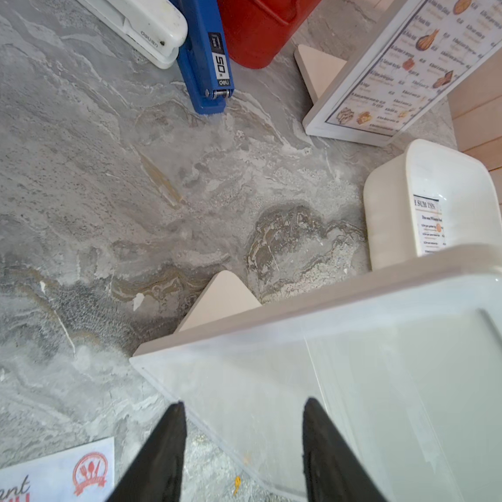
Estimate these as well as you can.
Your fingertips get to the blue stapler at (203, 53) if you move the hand 33mm left, 111mm up and 219mm forward.
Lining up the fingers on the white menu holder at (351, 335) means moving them 34mm right and 23mm up.
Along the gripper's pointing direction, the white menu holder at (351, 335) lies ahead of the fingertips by 8mm.
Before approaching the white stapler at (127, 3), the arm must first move 85mm left and 140mm up.
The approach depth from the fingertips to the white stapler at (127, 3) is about 205mm.
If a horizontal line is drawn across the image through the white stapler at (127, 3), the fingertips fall below it.
